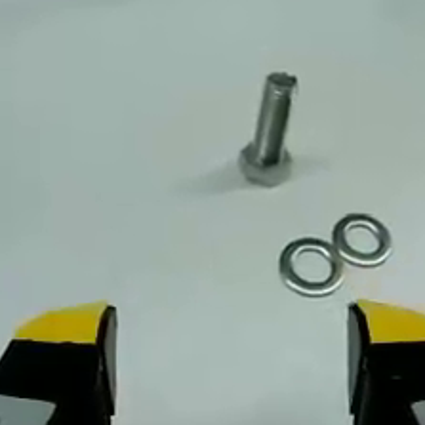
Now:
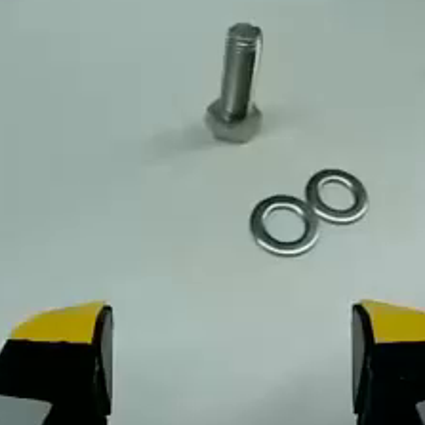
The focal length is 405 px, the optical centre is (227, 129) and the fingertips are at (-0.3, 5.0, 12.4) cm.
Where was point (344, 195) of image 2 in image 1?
[369, 239]
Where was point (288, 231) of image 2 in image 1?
[315, 273]
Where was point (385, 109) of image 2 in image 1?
[410, 156]
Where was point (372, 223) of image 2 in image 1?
[395, 267]
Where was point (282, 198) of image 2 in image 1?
[310, 240]
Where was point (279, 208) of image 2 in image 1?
[307, 250]
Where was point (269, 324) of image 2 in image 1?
[291, 361]
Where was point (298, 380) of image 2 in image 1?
[309, 409]
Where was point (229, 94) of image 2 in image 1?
[263, 139]
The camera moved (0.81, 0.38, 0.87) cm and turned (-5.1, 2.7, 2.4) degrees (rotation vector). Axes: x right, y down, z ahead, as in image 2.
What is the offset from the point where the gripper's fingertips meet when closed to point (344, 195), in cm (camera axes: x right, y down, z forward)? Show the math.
Match in image 1: (369, 239)
Lens distortion: too large to triangulate
Estimated depth ≈ 22.2 cm
Right of the camera ≈ 6.6 cm
Down from the camera ≈ 3.8 cm
Offset = (right, down, depth) − fingertips = (6.6, 3.8, 22.2) − (-0.3, 5.0, 12.4) = (6.9, -1.2, 9.8) cm
If I closed now, would that point be between the fingertips? no
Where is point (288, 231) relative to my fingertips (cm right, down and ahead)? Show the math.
Match in image 1: (315, 273)
Lens distortion: too large to triangulate
Estimated depth ≈ 20.2 cm
Right of the camera ≈ 3.2 cm
Down from the camera ≈ 5.3 cm
Offset = (right, down, depth) − fingertips = (3.2, 5.3, 20.2) − (-0.3, 5.0, 12.4) = (3.5, 0.3, 7.8) cm
If I closed now, would that point be between the fingertips? no
